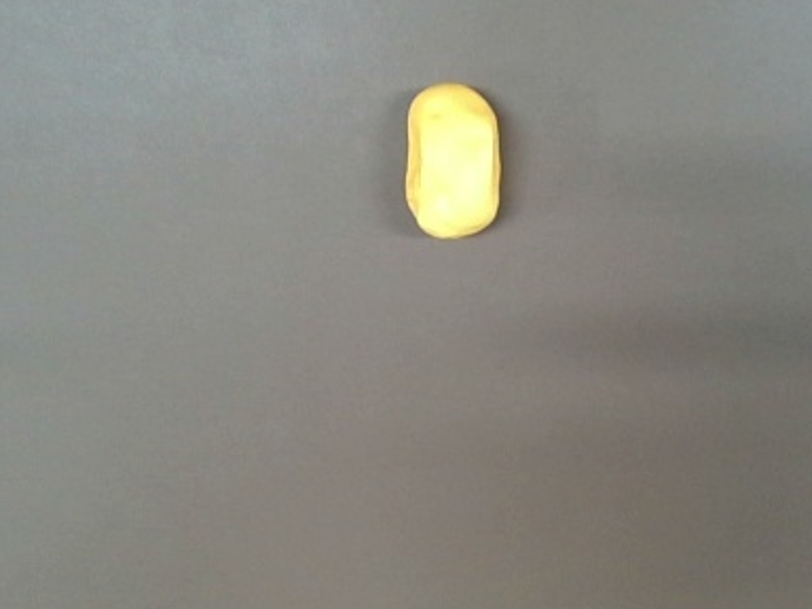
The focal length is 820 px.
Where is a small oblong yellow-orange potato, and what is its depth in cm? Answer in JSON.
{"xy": [451, 121], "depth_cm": 47.3}
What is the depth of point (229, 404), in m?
0.577
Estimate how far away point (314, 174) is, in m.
0.529
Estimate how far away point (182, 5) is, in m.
0.496
